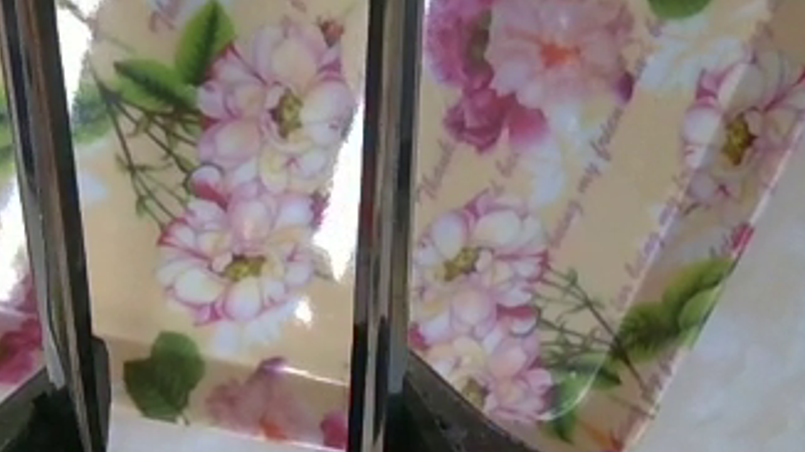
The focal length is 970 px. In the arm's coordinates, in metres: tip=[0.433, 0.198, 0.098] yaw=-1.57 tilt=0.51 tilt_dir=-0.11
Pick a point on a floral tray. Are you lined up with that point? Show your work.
Floral tray: at (628, 67)
Going straight down, the gripper lands at: (223, 203)
Error right in the picture ~ 0.088 m
Error up in the picture ~ 0.032 m
Picture right, in the arm's axes = (cos(yaw), sin(yaw)) = (cos(-1.57), sin(-1.57)) = (0.001, -1.000)
Picture up, in the arm's axes = (-sin(yaw), cos(yaw)) = (1.000, 0.001)
Move = error right * picture right + error up * picture up = 0.088 * (0.001, -1.000) + 0.032 * (1.000, 0.001) = (0.032, -0.088) m
Target = tip + move = (0.433, 0.198) + (0.032, -0.088) = (0.465, 0.110) m
Length of the move = sqrt(0.032**2 + (-0.088)**2) = 0.094 m
Lined up (within 0.02 m)? 0.094 >= 0.02, so no
